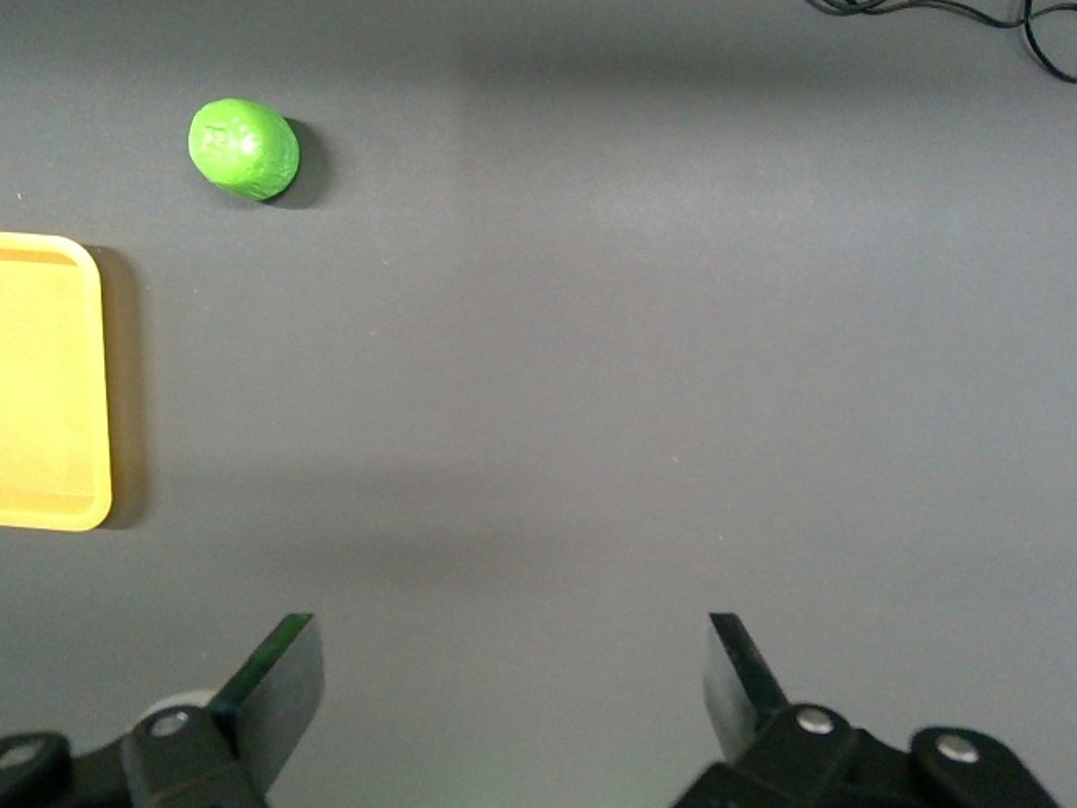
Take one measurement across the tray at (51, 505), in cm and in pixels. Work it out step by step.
Physical size ≈ 26.2 cm
Edge pixels: (56, 236), (56, 529)
Size in pixels = 529 − 236 = 293 px
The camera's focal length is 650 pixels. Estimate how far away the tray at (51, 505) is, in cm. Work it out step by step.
Distance = focal length × physical size ÷ size in pixels = 650 × 26.2 ÷ 293 = 58.1 cm
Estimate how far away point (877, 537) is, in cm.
58.8
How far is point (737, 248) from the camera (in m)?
0.549
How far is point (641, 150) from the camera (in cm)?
53.9
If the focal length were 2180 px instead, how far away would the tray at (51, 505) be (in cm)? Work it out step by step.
Distance = focal length × physical size ÷ size in pixels = 2180 × 26.2 ÷ 293 = 194.9 cm
